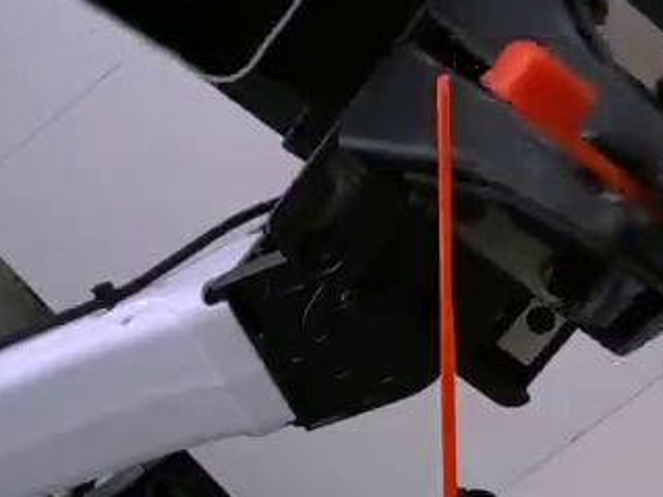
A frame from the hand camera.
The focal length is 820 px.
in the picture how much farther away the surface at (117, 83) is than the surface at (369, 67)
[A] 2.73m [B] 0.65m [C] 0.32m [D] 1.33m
B
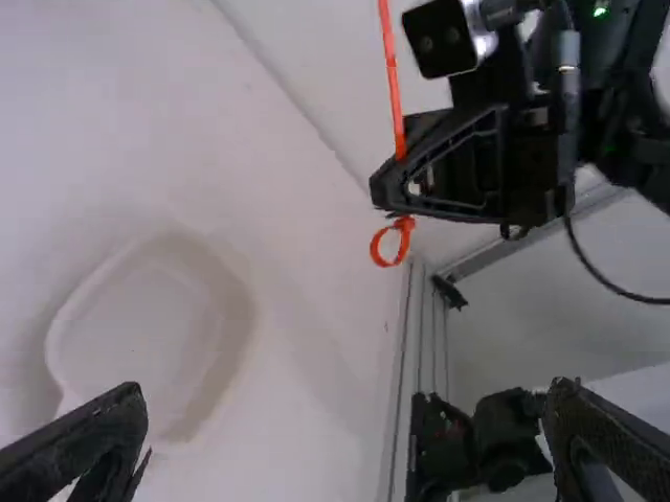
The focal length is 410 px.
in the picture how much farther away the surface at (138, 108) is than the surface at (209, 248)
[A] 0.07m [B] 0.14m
A
